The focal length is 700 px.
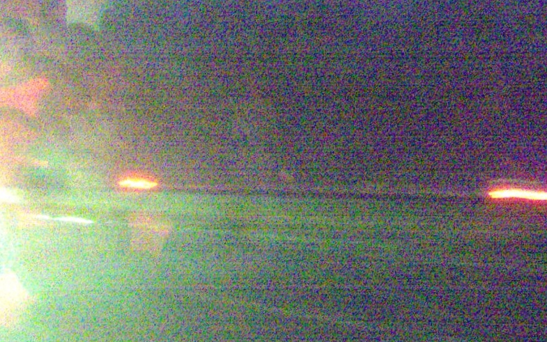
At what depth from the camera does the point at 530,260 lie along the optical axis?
9.81 meters

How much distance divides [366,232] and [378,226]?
236mm

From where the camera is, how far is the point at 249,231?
45.2 feet

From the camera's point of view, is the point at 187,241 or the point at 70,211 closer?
the point at 187,241

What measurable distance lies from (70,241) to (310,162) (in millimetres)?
49932

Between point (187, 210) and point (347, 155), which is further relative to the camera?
point (347, 155)

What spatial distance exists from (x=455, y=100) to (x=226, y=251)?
43171mm

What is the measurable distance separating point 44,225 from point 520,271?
1245cm

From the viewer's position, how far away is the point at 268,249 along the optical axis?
12.0m

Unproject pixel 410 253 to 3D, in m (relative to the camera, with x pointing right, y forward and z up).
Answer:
(2.21, 11.22, -1.29)

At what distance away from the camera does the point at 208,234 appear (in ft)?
47.4

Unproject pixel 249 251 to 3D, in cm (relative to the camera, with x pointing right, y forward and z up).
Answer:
(-41, 1168, -131)

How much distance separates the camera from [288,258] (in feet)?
35.9

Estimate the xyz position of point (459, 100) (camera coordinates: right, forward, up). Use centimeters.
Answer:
(1398, 5185, 515)

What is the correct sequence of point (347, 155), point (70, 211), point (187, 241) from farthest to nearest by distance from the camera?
point (347, 155) → point (70, 211) → point (187, 241)

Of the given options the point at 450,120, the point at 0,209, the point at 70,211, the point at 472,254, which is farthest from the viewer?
the point at 450,120

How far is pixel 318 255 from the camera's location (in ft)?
35.5

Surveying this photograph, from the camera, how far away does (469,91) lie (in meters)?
53.1

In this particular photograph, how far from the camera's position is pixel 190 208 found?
50.1 ft

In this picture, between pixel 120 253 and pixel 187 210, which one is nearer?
pixel 120 253

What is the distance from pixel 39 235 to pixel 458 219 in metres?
9.15

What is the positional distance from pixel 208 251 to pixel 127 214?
5748 mm

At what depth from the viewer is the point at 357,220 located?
1228 centimetres
